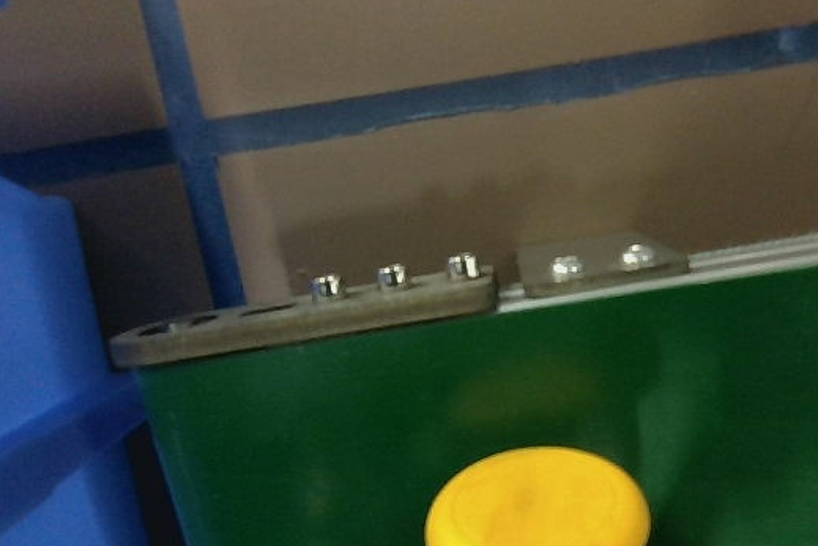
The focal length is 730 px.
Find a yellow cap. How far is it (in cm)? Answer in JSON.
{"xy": [536, 519], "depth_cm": 13.8}
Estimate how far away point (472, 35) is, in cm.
19.6
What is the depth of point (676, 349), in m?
0.15
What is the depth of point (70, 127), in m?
0.20
